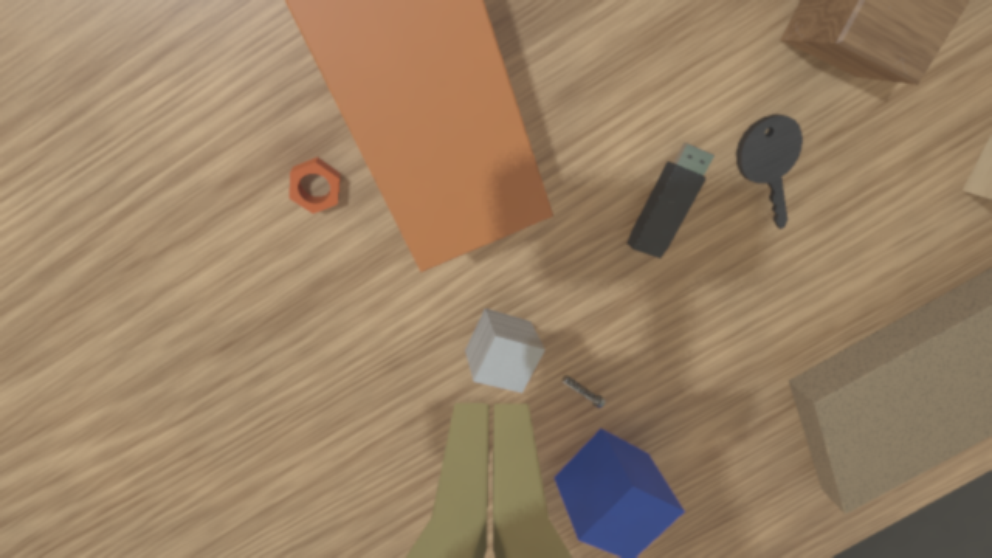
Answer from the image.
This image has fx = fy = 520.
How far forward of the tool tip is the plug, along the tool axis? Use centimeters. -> about 11.6 centimetres
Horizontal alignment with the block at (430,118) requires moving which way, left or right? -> left
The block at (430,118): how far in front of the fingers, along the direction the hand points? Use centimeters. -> about 4.6 centimetres
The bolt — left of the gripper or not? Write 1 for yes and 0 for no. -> 0
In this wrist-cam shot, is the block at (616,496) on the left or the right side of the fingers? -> right
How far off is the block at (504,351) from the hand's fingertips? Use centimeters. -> about 9.6 centimetres
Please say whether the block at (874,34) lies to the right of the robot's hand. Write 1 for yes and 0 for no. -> 1
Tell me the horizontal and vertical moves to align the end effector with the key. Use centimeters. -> right: 11.5 centimetres, up: 2.1 centimetres
